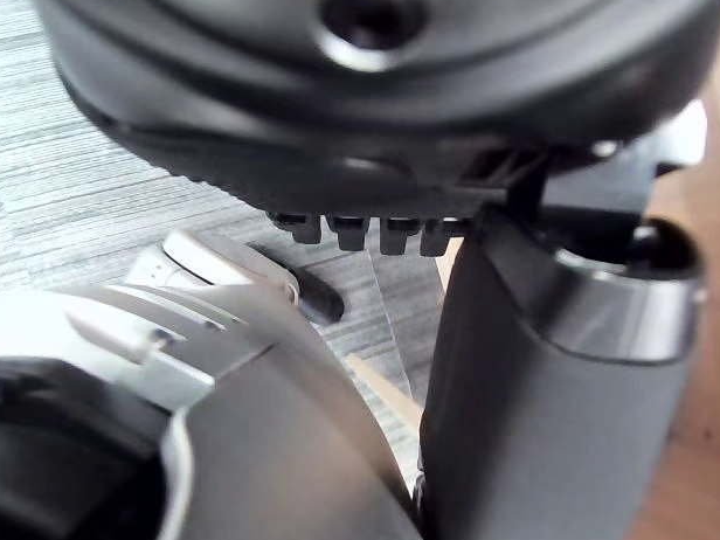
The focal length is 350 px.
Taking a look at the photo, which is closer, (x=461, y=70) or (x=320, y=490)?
(x=461, y=70)

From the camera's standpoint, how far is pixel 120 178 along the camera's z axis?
0.544m

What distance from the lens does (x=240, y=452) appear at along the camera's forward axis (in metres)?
0.063

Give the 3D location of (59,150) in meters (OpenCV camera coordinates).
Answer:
(-0.435, -0.173, 0.529)

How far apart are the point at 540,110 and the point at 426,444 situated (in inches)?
2.43

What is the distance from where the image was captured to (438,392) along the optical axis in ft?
0.212

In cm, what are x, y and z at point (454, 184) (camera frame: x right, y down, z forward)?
(1.5, -1.4, 5.6)

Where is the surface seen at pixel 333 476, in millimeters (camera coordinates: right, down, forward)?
(-6, 43, 71)

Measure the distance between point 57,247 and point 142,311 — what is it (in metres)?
0.573

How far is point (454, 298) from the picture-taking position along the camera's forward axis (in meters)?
0.061

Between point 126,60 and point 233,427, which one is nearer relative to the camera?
point 126,60

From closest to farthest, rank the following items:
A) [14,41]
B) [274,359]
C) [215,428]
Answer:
[215,428]
[274,359]
[14,41]

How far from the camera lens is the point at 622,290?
0.037 meters

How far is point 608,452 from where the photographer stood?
42 mm

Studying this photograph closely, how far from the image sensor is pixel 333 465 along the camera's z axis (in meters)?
0.073

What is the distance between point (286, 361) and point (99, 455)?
0.049 meters

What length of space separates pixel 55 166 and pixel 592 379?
0.696 m

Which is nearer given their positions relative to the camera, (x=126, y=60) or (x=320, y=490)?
(x=126, y=60)

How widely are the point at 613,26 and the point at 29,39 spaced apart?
768 mm

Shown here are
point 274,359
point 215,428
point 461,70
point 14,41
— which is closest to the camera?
point 461,70

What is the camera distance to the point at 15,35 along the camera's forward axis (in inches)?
20.48

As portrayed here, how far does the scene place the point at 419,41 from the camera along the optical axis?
39 mm

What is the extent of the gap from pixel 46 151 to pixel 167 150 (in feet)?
2.144
